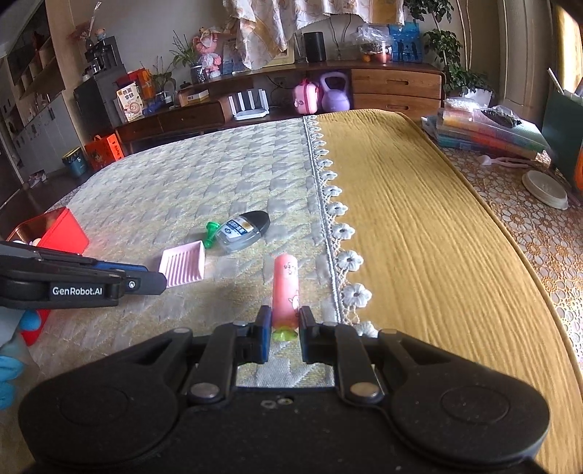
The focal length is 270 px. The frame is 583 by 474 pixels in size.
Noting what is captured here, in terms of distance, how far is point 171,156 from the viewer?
475 mm

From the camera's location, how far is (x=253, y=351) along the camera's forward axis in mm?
95

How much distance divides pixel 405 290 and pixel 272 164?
25.3 cm

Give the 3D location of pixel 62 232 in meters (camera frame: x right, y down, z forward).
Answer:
(-0.285, -0.021, 0.259)

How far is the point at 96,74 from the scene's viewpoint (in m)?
1.609

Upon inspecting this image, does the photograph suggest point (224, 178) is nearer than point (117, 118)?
Yes

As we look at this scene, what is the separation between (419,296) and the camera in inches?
7.08

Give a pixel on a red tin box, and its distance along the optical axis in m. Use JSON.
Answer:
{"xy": [55, 228], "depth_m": 0.246}

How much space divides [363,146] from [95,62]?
2726 mm

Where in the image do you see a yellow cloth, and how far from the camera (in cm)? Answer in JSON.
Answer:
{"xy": [419, 219], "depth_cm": 23.9}

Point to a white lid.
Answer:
(545, 188)

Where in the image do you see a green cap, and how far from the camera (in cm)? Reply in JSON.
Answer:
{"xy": [284, 335], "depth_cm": 13.2}

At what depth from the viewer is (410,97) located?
118.7 centimetres

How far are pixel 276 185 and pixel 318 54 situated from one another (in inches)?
61.84

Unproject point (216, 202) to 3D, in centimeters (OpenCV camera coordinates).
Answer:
(-8.3, -5.5, 31.4)

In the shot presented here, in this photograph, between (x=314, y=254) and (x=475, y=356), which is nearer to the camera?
(x=475, y=356)

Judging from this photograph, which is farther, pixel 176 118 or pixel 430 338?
pixel 176 118

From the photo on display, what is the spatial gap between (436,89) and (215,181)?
1.383m

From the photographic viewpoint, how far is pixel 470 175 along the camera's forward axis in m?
0.287

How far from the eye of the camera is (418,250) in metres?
0.211

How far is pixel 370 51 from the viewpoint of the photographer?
1.180 metres
